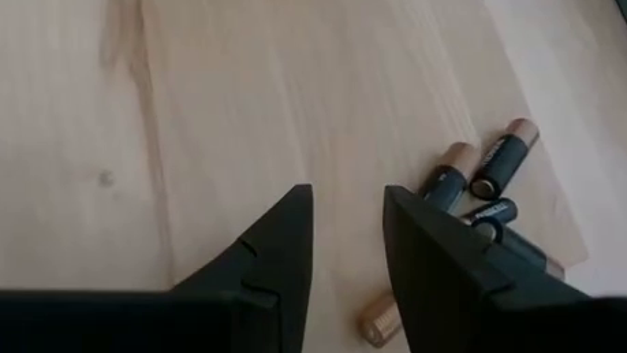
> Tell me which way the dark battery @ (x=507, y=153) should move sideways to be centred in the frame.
Left.
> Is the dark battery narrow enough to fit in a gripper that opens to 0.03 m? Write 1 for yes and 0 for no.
1
